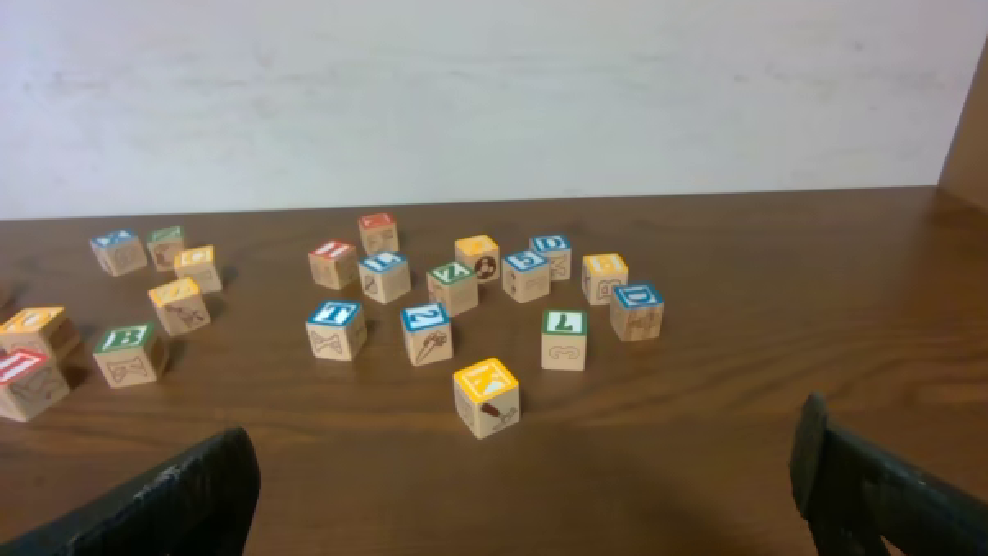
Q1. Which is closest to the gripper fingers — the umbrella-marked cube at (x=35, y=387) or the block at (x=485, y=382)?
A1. block

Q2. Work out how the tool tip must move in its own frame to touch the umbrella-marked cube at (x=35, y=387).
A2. 30.5 cm left, 12.7 cm down, 19.9 cm forward

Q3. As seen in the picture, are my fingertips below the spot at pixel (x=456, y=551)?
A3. no

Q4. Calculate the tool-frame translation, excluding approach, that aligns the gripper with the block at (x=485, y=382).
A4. 2.1 cm left, 11.0 cm down

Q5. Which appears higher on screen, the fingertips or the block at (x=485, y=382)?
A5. the block at (x=485, y=382)

